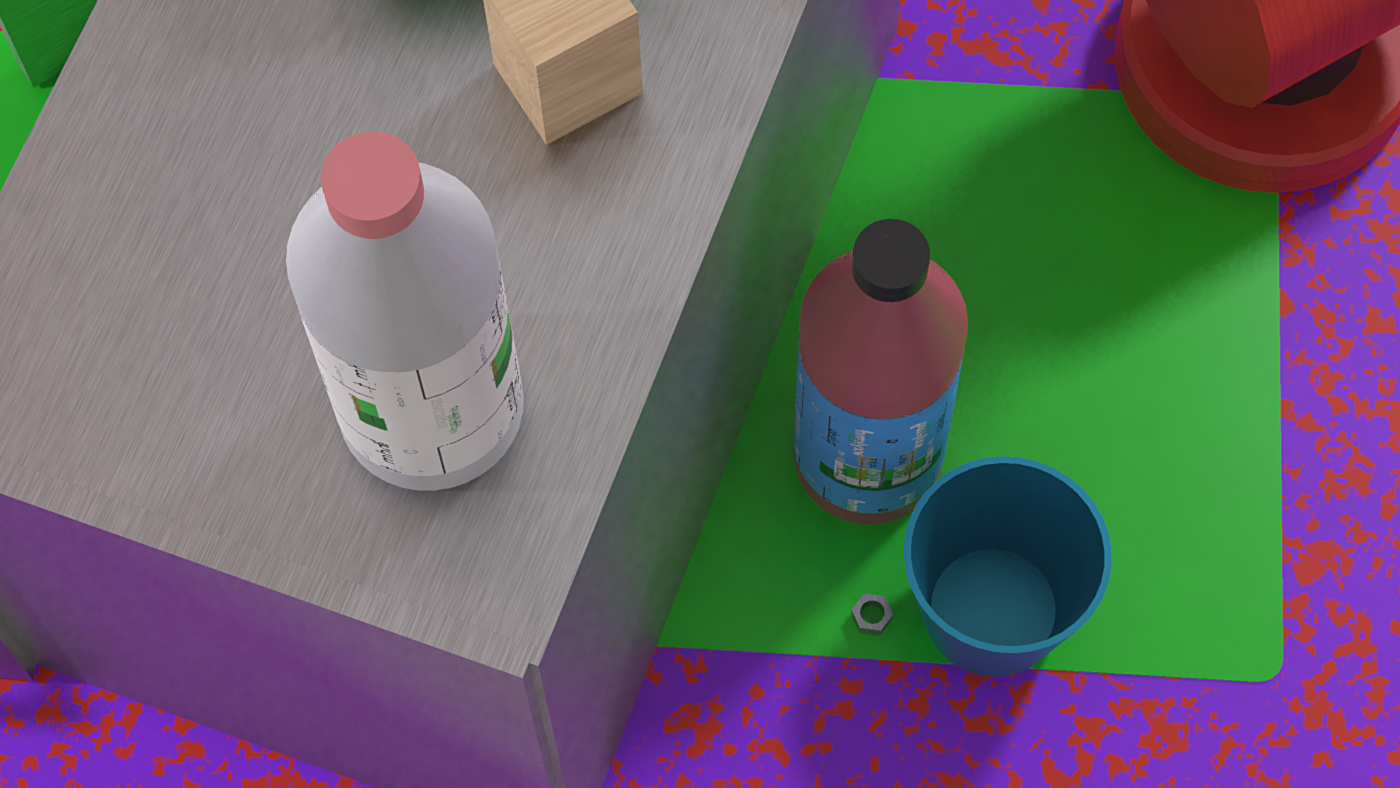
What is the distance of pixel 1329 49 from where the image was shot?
4.112 feet

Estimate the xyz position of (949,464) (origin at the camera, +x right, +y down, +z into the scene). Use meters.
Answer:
(0.114, 0.032, 1.311)

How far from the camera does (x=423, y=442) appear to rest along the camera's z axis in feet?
3.210

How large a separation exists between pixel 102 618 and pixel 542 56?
0.307 metres

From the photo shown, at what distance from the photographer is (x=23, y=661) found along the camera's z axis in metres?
1.256

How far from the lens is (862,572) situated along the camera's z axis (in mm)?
1292

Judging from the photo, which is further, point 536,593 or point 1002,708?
point 1002,708

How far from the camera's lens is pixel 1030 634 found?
1.276 m

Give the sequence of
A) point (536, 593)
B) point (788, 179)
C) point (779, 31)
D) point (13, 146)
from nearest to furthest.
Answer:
point (536, 593) < point (779, 31) < point (788, 179) < point (13, 146)

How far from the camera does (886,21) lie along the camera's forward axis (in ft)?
4.427

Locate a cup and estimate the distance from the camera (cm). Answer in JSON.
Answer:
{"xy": [1005, 562], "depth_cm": 128.9}

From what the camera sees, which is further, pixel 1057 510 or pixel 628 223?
pixel 1057 510

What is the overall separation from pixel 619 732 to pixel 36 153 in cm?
36.6

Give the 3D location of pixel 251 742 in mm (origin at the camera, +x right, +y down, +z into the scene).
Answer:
(-198, 154, 1265)

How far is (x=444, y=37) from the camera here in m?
1.092

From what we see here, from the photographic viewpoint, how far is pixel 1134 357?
1330 mm

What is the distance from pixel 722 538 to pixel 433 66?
30.5 centimetres

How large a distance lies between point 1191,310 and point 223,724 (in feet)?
1.582
